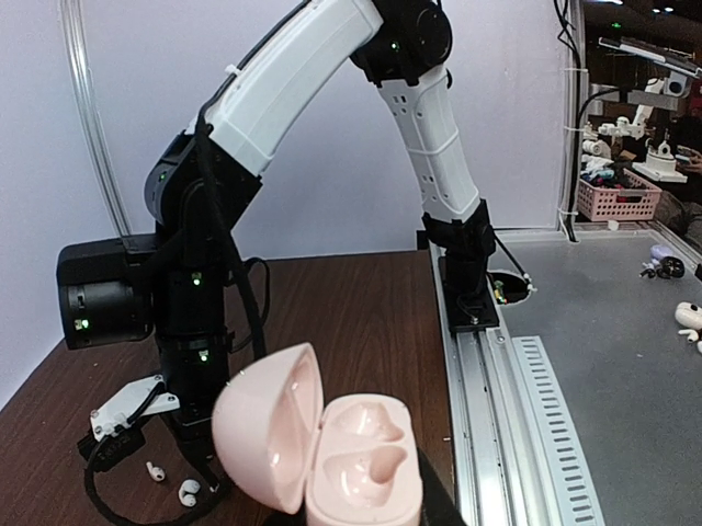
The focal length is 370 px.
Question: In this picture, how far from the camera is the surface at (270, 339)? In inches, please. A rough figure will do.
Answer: 20 inches.

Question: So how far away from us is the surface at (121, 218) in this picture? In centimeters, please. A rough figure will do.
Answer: 78 centimeters.

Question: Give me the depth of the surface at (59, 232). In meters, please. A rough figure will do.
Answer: 0.59 meters.

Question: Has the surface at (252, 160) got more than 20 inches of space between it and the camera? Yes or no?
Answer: No.

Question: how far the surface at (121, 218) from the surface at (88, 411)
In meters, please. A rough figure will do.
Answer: 0.55 meters.

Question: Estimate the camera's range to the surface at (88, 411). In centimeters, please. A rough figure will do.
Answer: 40 centimeters.

